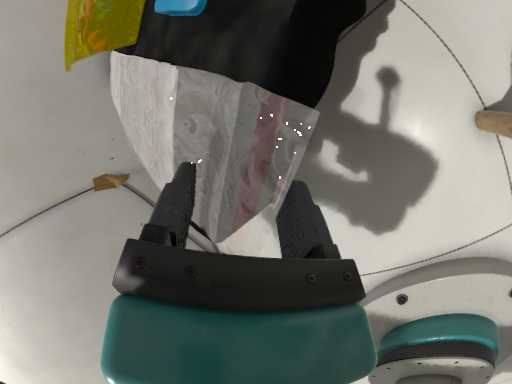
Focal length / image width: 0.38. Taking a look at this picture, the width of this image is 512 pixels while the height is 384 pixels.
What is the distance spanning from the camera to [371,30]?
0.180m

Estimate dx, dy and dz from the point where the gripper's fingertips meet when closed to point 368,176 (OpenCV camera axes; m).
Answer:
(0.197, -0.026, 0.153)

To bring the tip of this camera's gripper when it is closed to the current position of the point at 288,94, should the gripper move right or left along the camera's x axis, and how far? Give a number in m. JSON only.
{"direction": "right", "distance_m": 0.027}

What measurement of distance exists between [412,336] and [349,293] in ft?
1.222

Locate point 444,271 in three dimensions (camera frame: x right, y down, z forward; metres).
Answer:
(0.315, 0.133, 0.194)

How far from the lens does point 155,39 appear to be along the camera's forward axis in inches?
4.74

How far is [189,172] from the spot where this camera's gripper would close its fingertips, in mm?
40

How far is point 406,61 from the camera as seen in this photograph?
0.558ft

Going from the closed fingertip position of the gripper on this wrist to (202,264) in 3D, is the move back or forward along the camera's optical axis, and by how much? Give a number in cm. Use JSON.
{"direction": "back", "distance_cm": 7.1}

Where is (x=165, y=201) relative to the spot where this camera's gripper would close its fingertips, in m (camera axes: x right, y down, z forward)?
(-0.032, 0.004, -0.047)

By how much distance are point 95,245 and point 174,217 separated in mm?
617

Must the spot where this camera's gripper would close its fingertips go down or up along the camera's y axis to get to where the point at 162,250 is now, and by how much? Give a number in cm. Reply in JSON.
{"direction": "down", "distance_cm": 1.9}

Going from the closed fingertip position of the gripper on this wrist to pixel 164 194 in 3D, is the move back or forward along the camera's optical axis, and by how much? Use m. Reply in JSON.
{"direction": "back", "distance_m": 0.044}

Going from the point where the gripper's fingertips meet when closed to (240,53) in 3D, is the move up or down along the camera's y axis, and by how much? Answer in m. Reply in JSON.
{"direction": "up", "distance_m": 0.066}

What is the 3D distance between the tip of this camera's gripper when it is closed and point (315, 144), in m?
0.247

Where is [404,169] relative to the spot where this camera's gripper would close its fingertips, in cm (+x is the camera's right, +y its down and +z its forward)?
(23.9, -3.5, 10.5)

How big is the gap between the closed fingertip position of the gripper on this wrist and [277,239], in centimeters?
39.3

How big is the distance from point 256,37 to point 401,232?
1.156ft

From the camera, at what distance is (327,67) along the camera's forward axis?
0.338 feet

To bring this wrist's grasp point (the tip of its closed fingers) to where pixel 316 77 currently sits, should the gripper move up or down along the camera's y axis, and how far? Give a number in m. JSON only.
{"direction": "up", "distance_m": 0.069}
